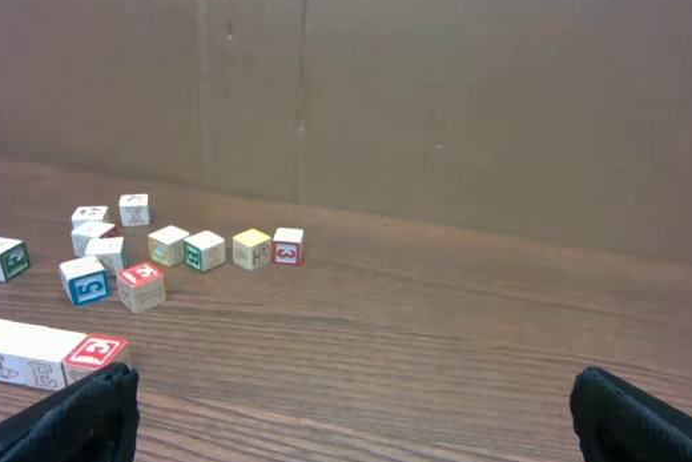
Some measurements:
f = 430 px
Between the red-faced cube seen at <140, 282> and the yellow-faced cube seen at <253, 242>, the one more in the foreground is the red-faced cube.
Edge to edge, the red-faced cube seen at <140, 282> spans 0.041 meters.
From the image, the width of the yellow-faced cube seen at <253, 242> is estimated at 0.039 meters.
